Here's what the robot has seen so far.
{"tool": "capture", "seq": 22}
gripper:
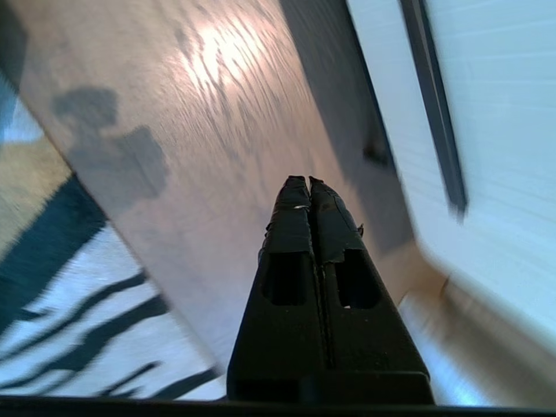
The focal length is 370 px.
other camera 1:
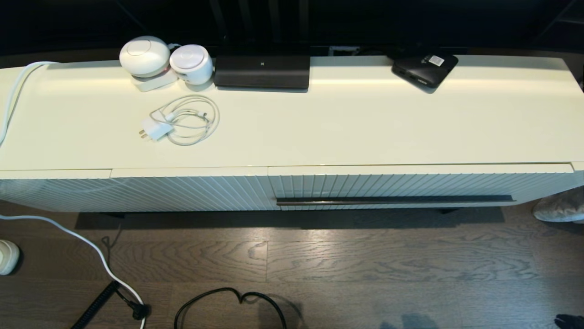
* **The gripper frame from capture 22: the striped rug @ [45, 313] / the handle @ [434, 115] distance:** 658 mm.
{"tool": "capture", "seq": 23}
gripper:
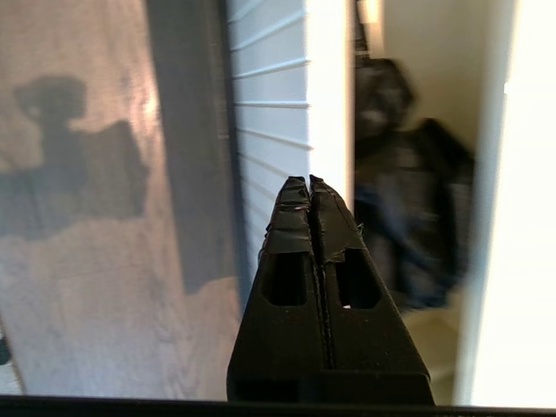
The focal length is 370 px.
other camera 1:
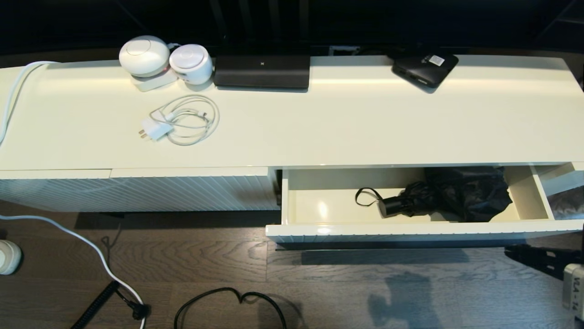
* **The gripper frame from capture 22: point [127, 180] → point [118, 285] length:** 185 mm.
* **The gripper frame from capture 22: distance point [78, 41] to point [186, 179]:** 246 mm.
